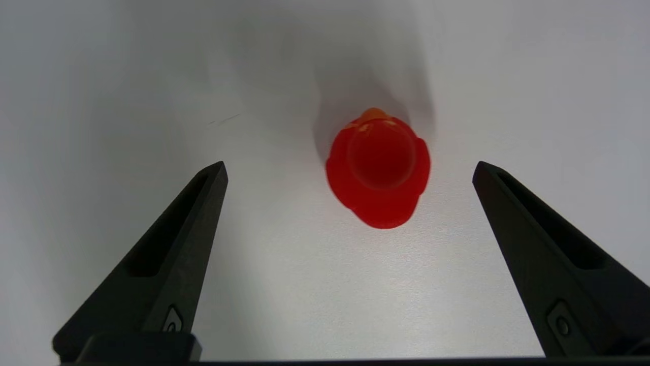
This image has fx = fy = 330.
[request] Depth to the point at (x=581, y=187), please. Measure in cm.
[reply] 16.6 cm.
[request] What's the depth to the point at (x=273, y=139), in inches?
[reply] 6.3 in.
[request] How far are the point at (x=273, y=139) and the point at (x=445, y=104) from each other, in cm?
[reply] 8.4 cm.
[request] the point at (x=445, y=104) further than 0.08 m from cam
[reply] Yes.
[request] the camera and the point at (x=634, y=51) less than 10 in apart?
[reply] Yes.
